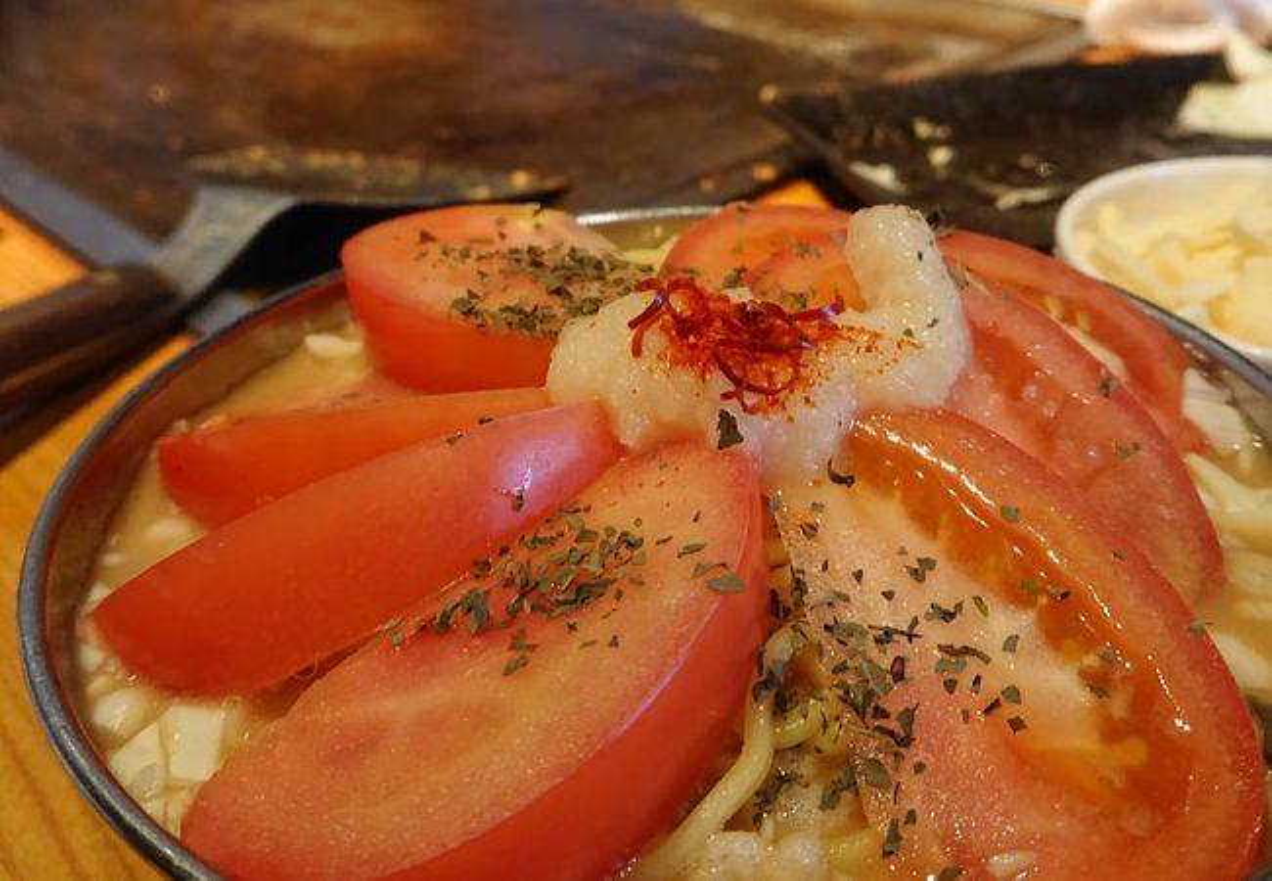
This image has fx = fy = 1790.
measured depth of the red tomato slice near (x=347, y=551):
199 millimetres
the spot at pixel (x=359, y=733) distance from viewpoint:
184 millimetres
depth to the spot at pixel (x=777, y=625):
190 millimetres
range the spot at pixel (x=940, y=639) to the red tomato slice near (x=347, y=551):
66 millimetres
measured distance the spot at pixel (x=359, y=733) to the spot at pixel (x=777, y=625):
45 millimetres
